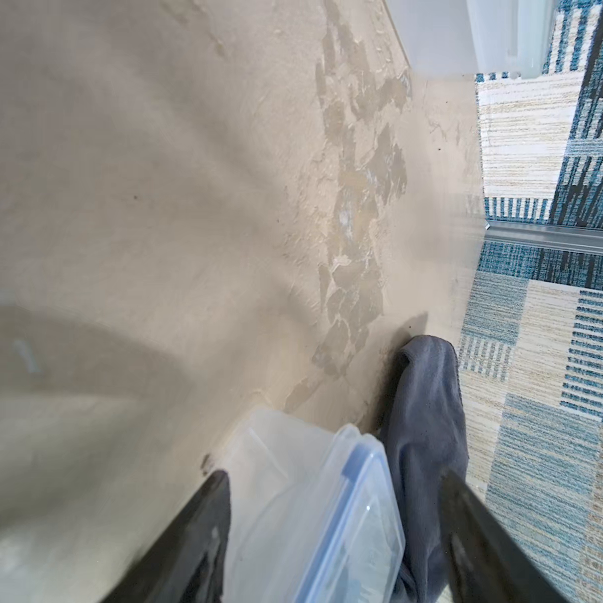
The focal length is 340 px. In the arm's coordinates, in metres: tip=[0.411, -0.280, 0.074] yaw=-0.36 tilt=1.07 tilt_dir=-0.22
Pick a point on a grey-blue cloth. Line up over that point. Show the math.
Grey-blue cloth: pixel (424, 425)
Spot straight below the gripper: (213, 423)
Gap right in the picture: about 0.166 m
Gap up in the picture: about -0.109 m
Picture right, in the arm's axes = (cos(yaw), sin(yaw)) = (cos(-0.36), sin(-0.36)) = (0.936, -0.352)
Picture up, in the arm's axes = (-sin(yaw), cos(yaw)) = (0.352, 0.936)
Move = gap right * picture right + gap up * picture up = 0.166 * (0.936, -0.352) + (-0.109) * (0.352, 0.936) = (0.117, -0.160) m
New position = tip + move = (0.411, -0.280) + (0.117, -0.160) = (0.528, -0.440) m
Length of the move = sqrt(0.117^2 + (-0.160)^2) = 0.198 m
Lined up already (within 0.02 m)? 0.198 >= 0.02, so no
